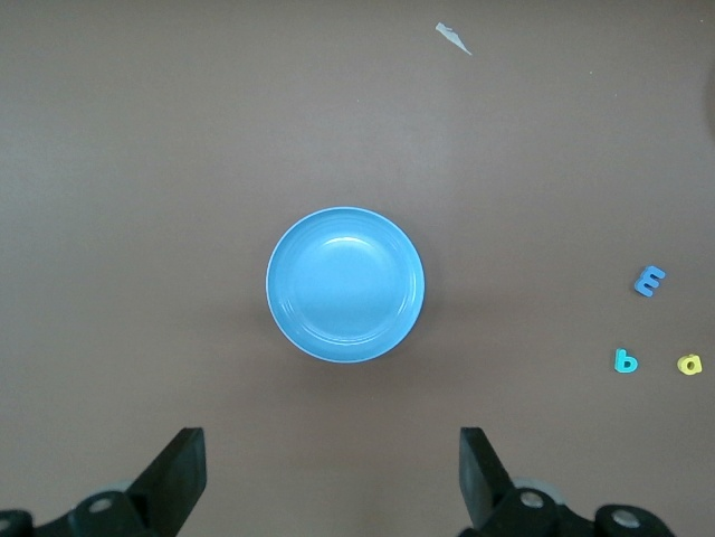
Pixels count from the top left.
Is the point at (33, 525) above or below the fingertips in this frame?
Below

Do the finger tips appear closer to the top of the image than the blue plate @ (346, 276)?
No

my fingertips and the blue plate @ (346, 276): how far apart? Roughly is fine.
About 0.40 metres

